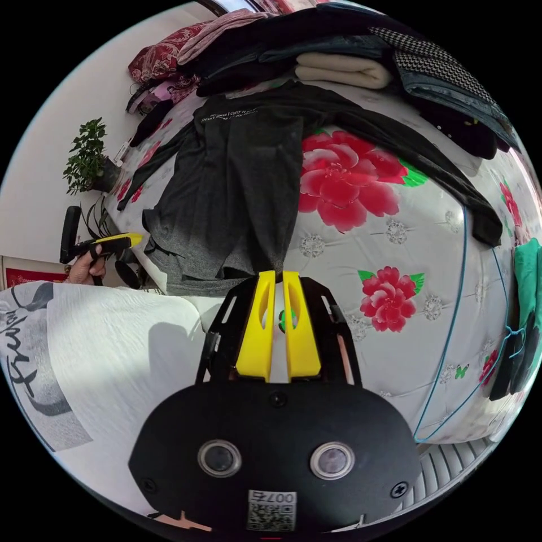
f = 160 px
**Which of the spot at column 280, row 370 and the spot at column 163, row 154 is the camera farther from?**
the spot at column 163, row 154

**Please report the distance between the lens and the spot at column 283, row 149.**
20.8 cm

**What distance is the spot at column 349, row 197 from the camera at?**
18.0 cm

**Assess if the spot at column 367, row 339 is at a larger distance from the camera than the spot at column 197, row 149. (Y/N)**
N

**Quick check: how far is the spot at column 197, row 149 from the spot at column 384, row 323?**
46.8 cm

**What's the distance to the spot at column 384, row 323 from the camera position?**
15.6 cm

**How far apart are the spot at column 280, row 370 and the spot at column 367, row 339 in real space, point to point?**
11.7 cm

